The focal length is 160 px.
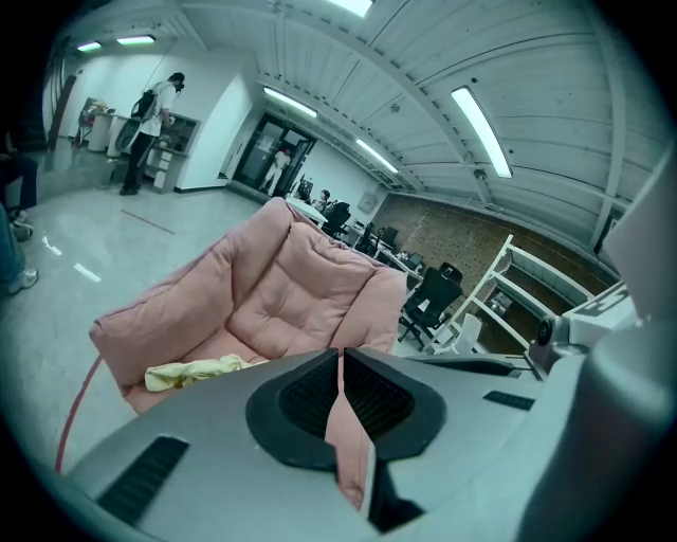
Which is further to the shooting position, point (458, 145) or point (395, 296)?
point (458, 145)

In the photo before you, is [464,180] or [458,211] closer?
[464,180]

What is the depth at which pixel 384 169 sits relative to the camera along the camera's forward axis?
3.920 metres

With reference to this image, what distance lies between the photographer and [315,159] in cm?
403.2

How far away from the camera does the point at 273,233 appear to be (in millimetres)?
542

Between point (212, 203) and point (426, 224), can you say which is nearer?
point (212, 203)

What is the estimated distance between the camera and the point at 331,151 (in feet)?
13.228

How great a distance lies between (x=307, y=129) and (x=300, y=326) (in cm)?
508.5

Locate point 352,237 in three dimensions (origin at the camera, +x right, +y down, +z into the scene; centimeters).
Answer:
(39.8, -100.6, 484.9)

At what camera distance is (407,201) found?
421.0 centimetres

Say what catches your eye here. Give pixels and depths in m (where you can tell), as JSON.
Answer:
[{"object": "cloth", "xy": [195, 369]}, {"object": "seat", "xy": [287, 297], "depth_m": 0.561}]

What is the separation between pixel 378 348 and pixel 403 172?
14.279ft

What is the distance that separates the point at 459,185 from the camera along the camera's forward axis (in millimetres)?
2644

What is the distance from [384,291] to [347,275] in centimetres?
14.5

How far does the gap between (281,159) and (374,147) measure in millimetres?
2549

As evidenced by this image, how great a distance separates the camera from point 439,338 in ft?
7.007

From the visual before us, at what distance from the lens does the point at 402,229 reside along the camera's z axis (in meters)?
4.057

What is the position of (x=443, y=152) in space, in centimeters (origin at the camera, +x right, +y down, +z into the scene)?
(183.1, -207.1, 214.8)
